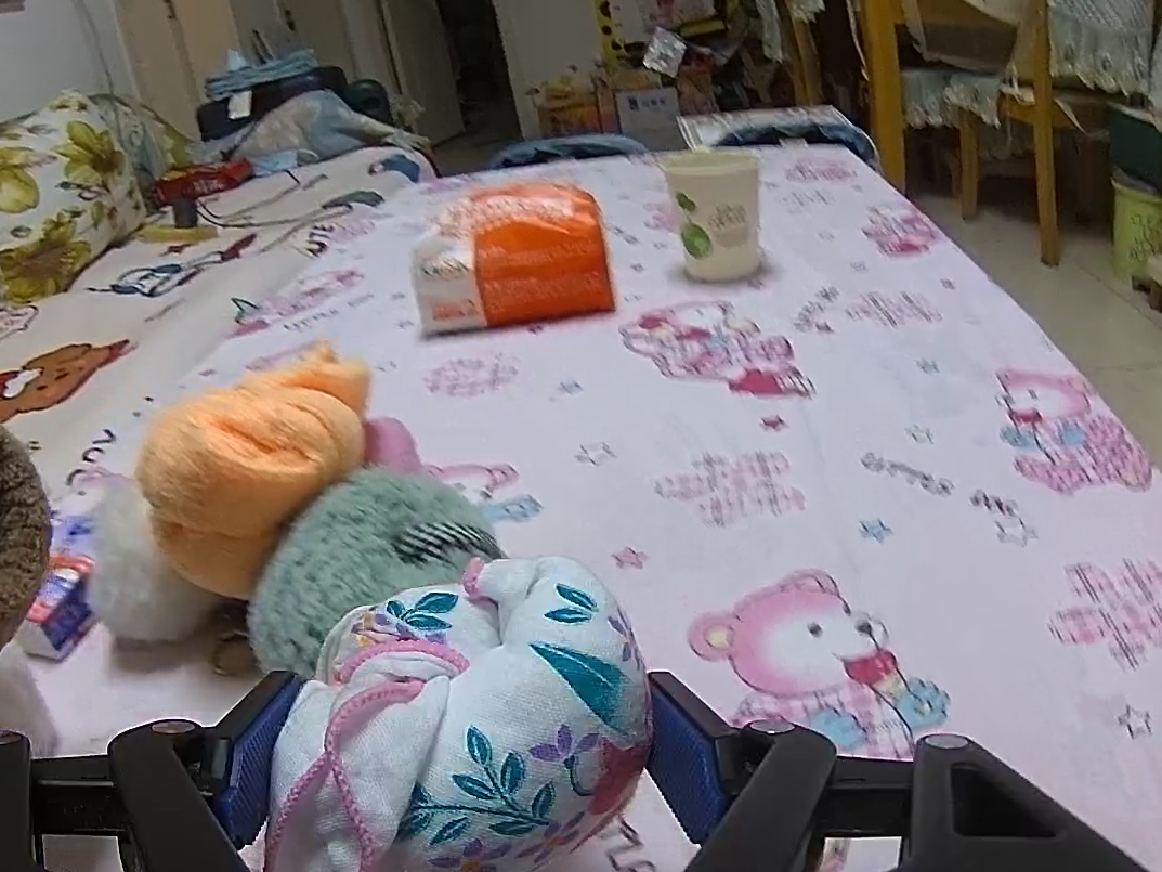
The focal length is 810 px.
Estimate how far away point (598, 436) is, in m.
0.332
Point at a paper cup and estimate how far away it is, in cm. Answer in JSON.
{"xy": [716, 215], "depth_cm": 43.4}
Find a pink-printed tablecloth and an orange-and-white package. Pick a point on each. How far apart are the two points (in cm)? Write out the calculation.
Pink-printed tablecloth: pixel (892, 481), depth ≈ 26.4 cm
Orange-and-white package: pixel (514, 258), depth ≈ 43.1 cm
Gap in the image plane ≈ 17.9 cm
Depth gap = 43.1 - 26.4 = 16.7 cm
Total distance = √(gap in the image plane² + depth gap²) = √(17.9² + 16.7²) = 24.5 cm
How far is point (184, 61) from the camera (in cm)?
240.6
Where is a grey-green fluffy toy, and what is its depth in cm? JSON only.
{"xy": [362, 555], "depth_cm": 21.5}
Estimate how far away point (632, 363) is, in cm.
38.5
